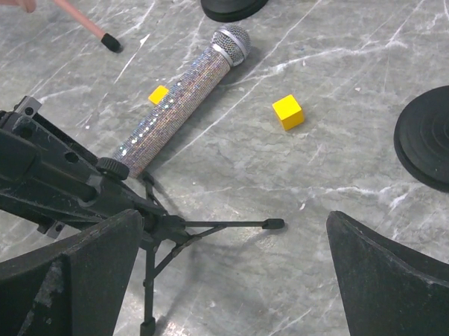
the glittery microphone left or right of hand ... left
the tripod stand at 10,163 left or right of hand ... left
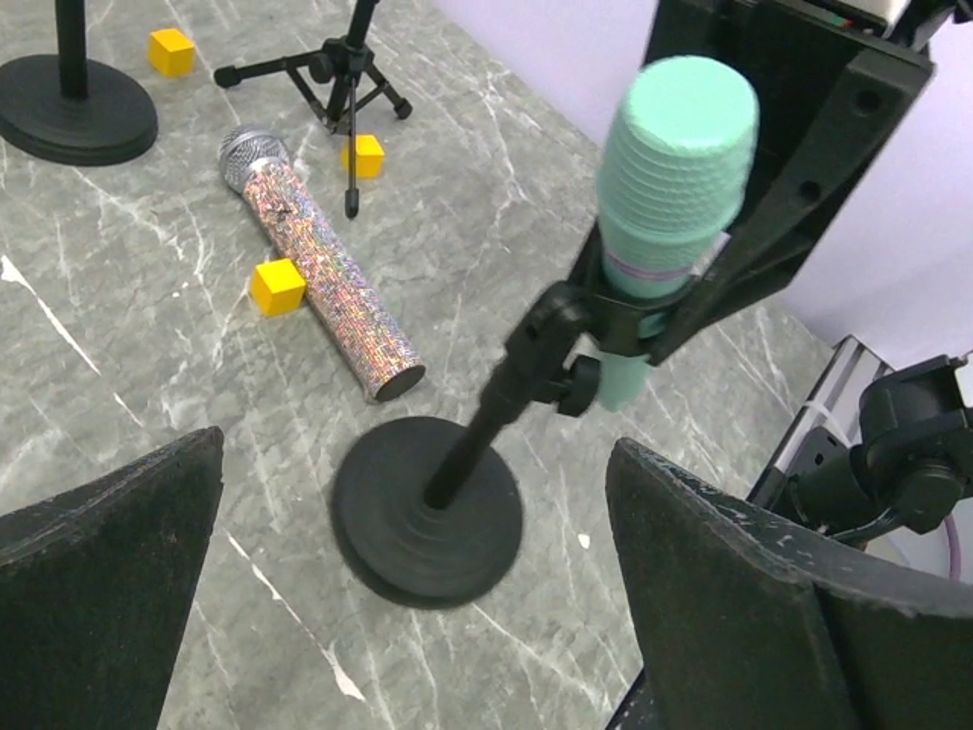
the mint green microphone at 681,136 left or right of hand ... right
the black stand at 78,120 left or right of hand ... left
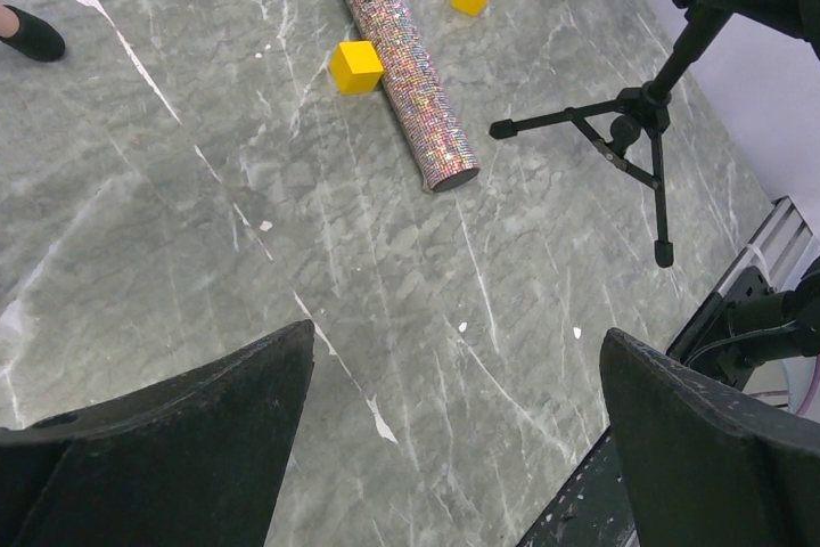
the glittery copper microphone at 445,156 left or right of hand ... left
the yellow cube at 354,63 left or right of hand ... left
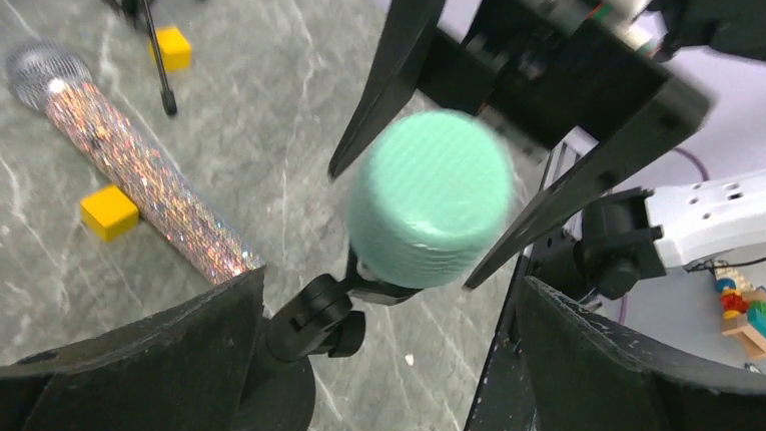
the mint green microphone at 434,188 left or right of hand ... right
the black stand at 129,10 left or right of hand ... left
